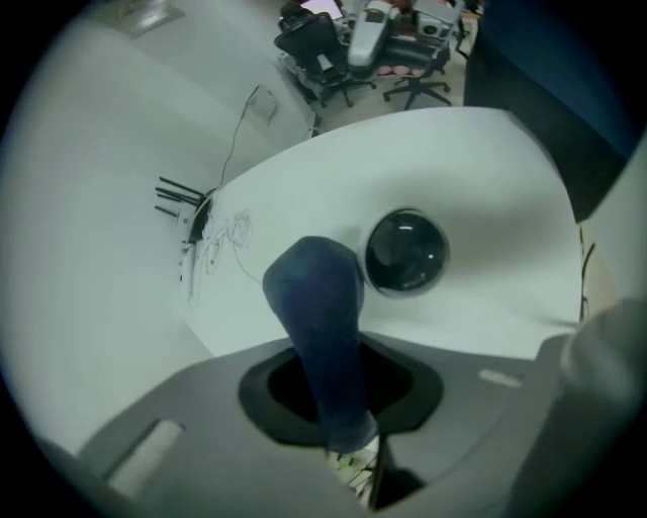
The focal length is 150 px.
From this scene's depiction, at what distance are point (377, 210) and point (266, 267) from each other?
0.24 m

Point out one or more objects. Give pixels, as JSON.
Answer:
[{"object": "cloth", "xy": [321, 324]}]

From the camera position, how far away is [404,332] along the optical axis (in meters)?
0.17

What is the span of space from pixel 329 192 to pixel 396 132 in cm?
16.5

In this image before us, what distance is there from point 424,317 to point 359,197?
19.5 cm

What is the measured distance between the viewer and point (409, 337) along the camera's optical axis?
0.17 metres

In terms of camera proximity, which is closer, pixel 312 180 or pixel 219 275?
pixel 312 180

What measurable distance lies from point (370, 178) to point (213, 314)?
0.54 meters

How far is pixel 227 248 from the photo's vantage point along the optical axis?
0.38 metres

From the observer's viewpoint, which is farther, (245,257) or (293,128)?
(293,128)

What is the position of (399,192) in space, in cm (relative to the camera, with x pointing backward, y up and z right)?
(-20.1, 9.4, 10.3)

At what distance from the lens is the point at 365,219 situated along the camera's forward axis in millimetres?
220

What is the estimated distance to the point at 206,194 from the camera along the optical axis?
0.52 meters

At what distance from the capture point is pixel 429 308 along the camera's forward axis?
16.6cm

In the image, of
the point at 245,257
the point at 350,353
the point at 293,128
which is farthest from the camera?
the point at 293,128

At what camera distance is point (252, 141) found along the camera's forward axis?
726 mm

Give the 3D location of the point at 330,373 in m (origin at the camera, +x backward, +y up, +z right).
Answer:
(-0.079, -0.070, 0.001)

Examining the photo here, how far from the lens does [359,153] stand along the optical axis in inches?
9.33
